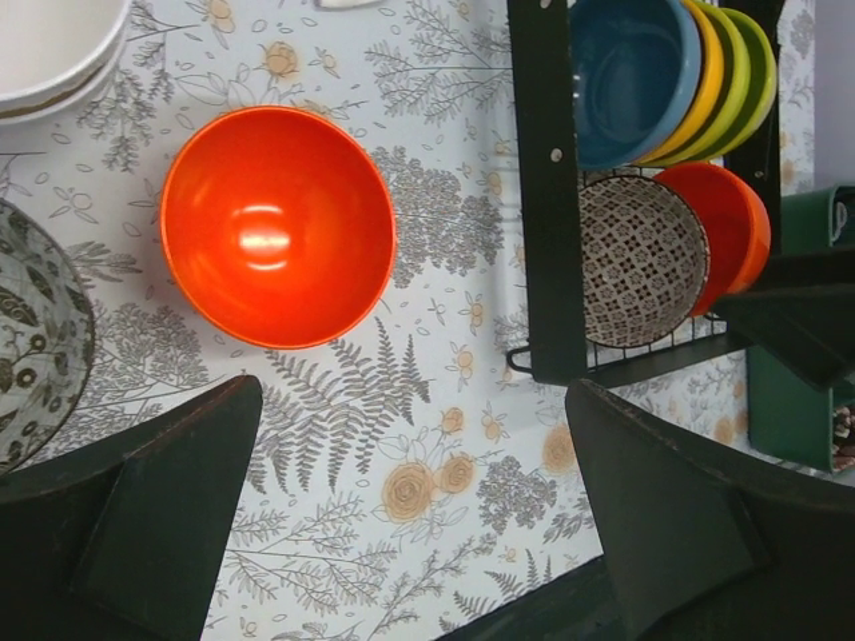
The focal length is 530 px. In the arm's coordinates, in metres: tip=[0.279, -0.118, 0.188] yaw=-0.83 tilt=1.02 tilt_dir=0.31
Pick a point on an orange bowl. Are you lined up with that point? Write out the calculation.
Orange bowl: at (277, 214)
Going straight down, the gripper lands at: (244, 358)
Offset right in the image ≈ 0.007 m
Offset up in the image ≈ 0.076 m
Image right, in the arm's axes = (cos(yaw), sin(yaw)) = (cos(-0.83), sin(-0.83)) = (0.675, -0.738)
Image up, in the arm's axes = (-sin(yaw), cos(yaw)) = (0.738, 0.675)
Move = offset right × image right + offset up × image up = 0.007 × (0.675, -0.738) + 0.076 × (0.738, 0.675) = (0.061, 0.046) m
Goal = tip + move = (0.279, -0.118) + (0.061, 0.046) = (0.340, -0.072) m
Distance to move = √(0.061² + 0.046²) = 0.076 m
Lined up (within 0.02 m)? 0.076 ≥ 0.02, so no
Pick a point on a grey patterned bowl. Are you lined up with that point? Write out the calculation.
Grey patterned bowl: at (645, 247)
Going straight down, the gripper lands at: (244, 358)
Offset right in the image ≈ 0.243 m
Offset up in the image ≈ 0.073 m
Image right, in the arm's axes = (cos(yaw), sin(yaw)) = (cos(-0.83), sin(-0.83)) = (0.675, -0.738)
Image up, in the arm's axes = (-sin(yaw), cos(yaw)) = (0.738, 0.675)
Move = offset right × image right + offset up × image up = 0.243 × (0.675, -0.738) + 0.073 × (0.738, 0.675) = (0.218, -0.130) m
Goal = tip + move = (0.279, -0.118) + (0.218, -0.130) = (0.497, -0.248) m
Distance to move = √(0.218² + (-0.130)²) = 0.254 m
Lined up (within 0.02 m)? 0.254 ≥ 0.02, so no
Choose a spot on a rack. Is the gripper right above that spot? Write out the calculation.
Rack: at (563, 357)
Going straight down, the gripper lands at: (244, 358)
Offset right in the image ≈ 0.192 m
Offset up in the image ≈ -0.001 m
Image right, in the arm's axes = (cos(yaw), sin(yaw)) = (cos(-0.83), sin(-0.83)) = (0.675, -0.738)
Image up, in the arm's axes = (-sin(yaw), cos(yaw)) = (0.738, 0.675)
Move = offset right × image right + offset up × image up = 0.192 × (0.675, -0.738) + (-0.001) × (0.738, 0.675) = (0.129, -0.142) m
Goal = tip + move = (0.279, -0.118) + (0.129, -0.142) = (0.408, -0.260) m
Distance to move = √(0.129² + (-0.142)²) = 0.192 m
Lined up (within 0.02 m)? 0.192 ≥ 0.02, so no
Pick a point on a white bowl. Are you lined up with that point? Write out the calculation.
White bowl: at (58, 40)
Going straight down, the gripper lands at: (244, 358)
Offset right in the image ≈ -0.086 m
Offset up in the image ≈ 0.121 m
Image right, in the arm's axes = (cos(yaw), sin(yaw)) = (cos(-0.83), sin(-0.83)) = (0.675, -0.738)
Image up, in the arm's axes = (-sin(yaw), cos(yaw)) = (0.738, 0.675)
Move = offset right × image right + offset up × image up = -0.086 × (0.675, -0.738) + 0.121 × (0.738, 0.675) = (0.031, 0.145) m
Goal = tip + move = (0.279, -0.118) + (0.031, 0.145) = (0.310, 0.027) m
Distance to move = √(0.031² + 0.145²) = 0.148 m
Lined up (within 0.02 m)? 0.148 ≥ 0.02, so no
